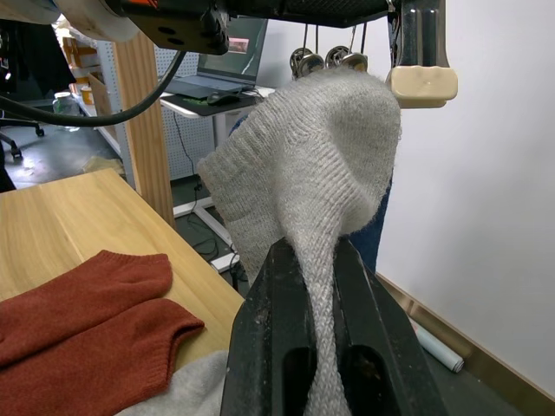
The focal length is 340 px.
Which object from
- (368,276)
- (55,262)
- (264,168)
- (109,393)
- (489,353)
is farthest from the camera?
(489,353)

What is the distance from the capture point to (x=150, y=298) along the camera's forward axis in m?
0.319

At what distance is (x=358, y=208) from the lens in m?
0.086

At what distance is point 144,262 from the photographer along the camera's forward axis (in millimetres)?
359

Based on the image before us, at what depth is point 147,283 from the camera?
0.328 m

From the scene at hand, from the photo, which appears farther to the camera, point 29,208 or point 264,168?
point 29,208

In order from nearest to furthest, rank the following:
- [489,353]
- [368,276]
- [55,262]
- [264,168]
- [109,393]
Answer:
[368,276], [264,168], [109,393], [55,262], [489,353]

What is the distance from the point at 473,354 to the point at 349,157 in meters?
1.172

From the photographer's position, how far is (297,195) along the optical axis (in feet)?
0.273

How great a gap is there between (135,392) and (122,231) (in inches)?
9.38

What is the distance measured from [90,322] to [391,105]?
29.1cm

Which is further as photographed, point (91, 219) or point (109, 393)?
point (91, 219)

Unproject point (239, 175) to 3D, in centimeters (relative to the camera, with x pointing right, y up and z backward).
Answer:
(-1.2, 1.2, -10.9)

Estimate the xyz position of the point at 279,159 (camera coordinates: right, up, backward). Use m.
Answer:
(0.000, 0.015, -0.095)

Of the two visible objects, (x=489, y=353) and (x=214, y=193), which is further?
(x=489, y=353)

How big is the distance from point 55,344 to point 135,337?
0.058m

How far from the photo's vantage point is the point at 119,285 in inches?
12.64

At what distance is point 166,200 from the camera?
524 mm

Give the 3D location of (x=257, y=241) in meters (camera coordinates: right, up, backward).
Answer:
(-0.007, -0.009, -0.109)

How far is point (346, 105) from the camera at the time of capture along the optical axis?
0.093 metres

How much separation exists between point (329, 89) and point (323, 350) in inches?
2.73

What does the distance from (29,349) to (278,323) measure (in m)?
0.276

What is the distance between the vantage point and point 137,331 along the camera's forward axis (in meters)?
0.277
